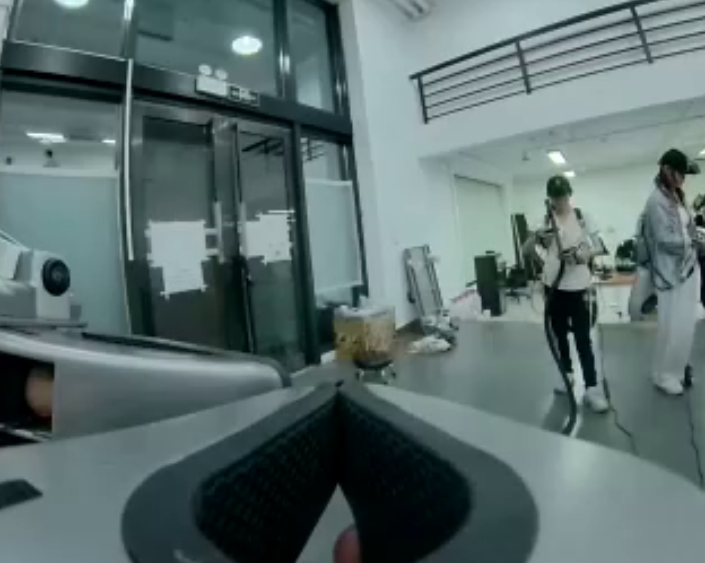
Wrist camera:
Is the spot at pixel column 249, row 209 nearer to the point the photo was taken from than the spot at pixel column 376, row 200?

Yes.

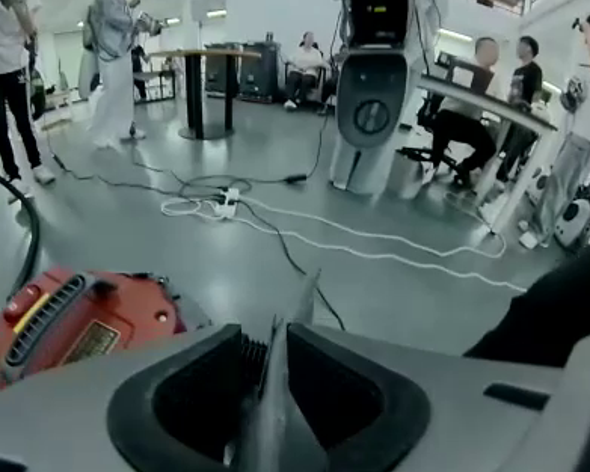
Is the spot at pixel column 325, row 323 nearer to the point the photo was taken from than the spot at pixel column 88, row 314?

No.

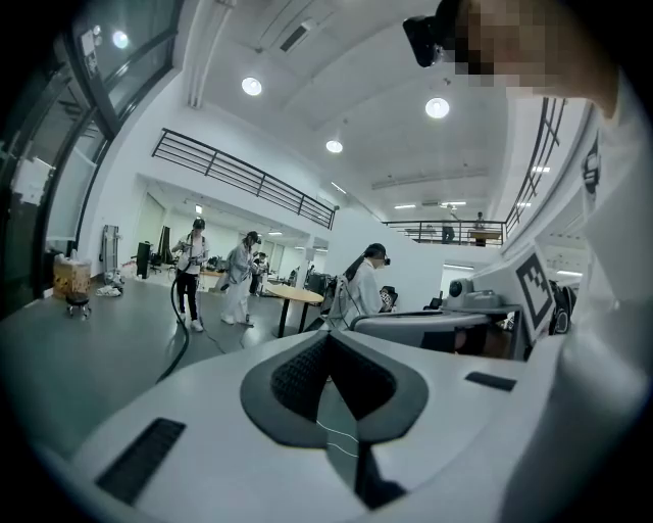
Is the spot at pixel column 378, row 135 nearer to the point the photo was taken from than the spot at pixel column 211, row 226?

Yes.

